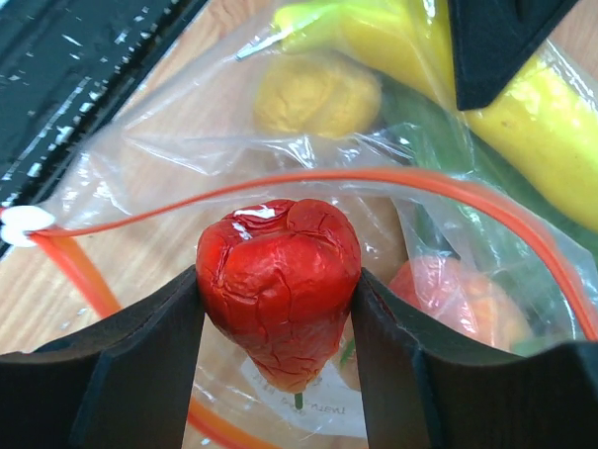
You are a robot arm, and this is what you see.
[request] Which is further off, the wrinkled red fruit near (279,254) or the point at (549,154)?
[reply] point at (549,154)
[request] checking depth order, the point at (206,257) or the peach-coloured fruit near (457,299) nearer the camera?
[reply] point at (206,257)
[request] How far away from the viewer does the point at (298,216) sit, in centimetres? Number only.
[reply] 12.5
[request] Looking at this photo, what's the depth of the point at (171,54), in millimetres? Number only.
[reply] 211
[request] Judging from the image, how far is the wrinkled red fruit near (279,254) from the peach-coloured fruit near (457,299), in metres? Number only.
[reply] 0.099
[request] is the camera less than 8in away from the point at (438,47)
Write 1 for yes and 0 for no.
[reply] 1
